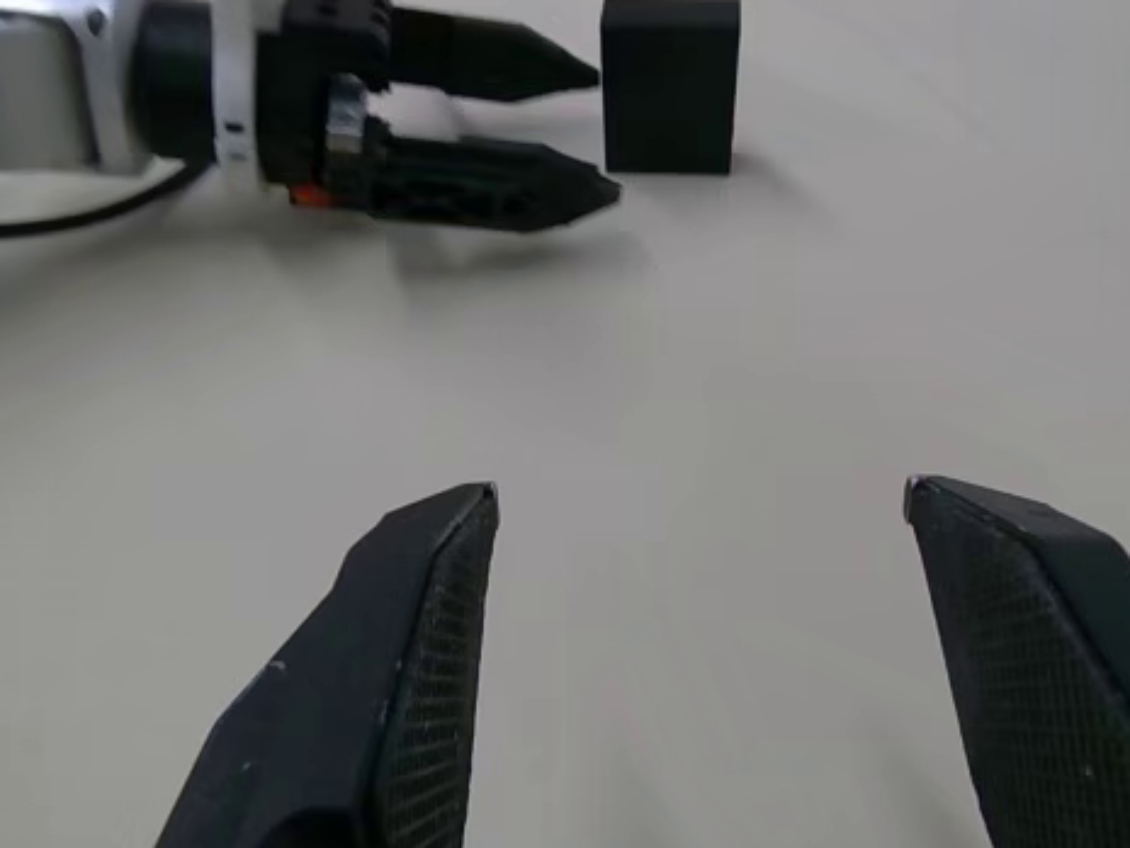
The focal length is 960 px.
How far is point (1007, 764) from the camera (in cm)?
7.8
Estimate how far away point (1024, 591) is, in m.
0.08
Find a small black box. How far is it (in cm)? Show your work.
Pixel: (671, 49)
Edges: (603, 86), (735, 86)
Apparent span = 735 - 603 = 132 px
Real span: about 4.3 cm
Depth = focal length * real span / apparent span = 960 * 4.3 / 132 = 31.3 cm
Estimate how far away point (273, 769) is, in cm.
6.1
